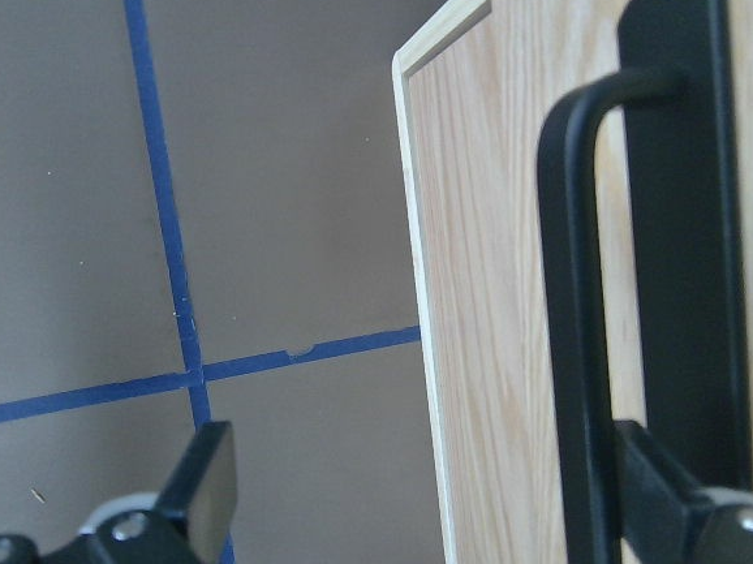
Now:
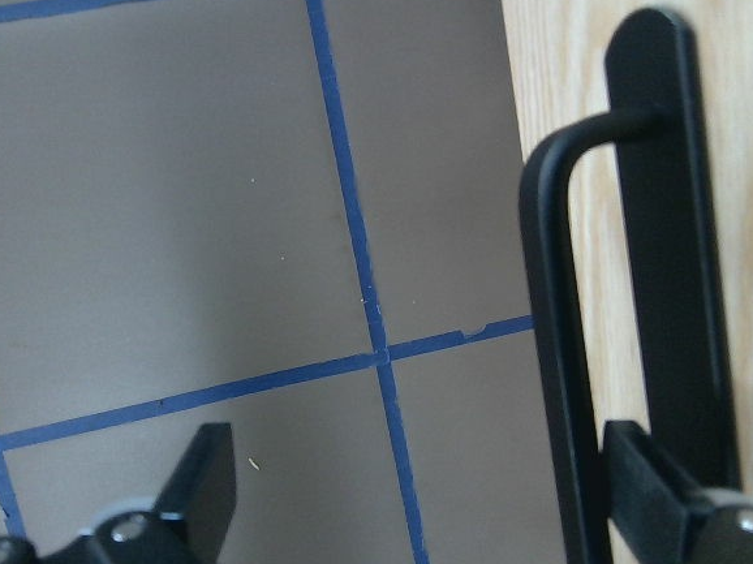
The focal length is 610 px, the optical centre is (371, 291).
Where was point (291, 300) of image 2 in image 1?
[90, 310]
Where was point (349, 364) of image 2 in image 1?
[157, 384]
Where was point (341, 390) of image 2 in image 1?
[147, 413]
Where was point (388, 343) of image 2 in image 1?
[203, 362]
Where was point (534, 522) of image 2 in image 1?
[361, 559]
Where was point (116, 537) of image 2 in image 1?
on the gripper
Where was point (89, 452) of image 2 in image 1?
out of view
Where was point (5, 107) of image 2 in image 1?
out of view
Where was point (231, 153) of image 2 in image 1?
[24, 141]
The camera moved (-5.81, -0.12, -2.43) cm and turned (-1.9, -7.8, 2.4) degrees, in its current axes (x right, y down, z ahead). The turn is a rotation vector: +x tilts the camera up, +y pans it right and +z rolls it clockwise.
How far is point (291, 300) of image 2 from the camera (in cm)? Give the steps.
Same point in image 1: (90, 310)
Lens distortion: small
Corrected for the turn = (90, 310) rotated by (1.9, 7.8, -2.4) degrees = (186, 299)
Parallax in x = 186 − 291 = -105 px
Pixels from centre = 186 − 371 = -185 px
Depth = (focal length × move right − pixels from centre × move ahead) / parallax = (610 × (-5.81) − (-185) × (-2.43)) / (-105) = (-3544.1 − 449.55) / (-105) = -3993.65 / (-105) = 38.0 cm
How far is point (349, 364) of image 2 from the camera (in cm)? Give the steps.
Same point in image 1: (157, 384)
Lens distortion: small
Corrected for the turn = (157, 384) rotated by (1.9, 7.8, -2.4) degrees = (251, 367)
Parallax in x = 251 − 349 = -98 px
Pixels from centre = 251 − 371 = -120 px
Depth = (focal length × move right − pixels from centre × move ahead) / parallax = (610 × (-5.81) − (-120) × (-2.43)) / (-98) = (-3544.1 − 291.6) / (-98) = -3835.7 / (-98) = 39.1 cm
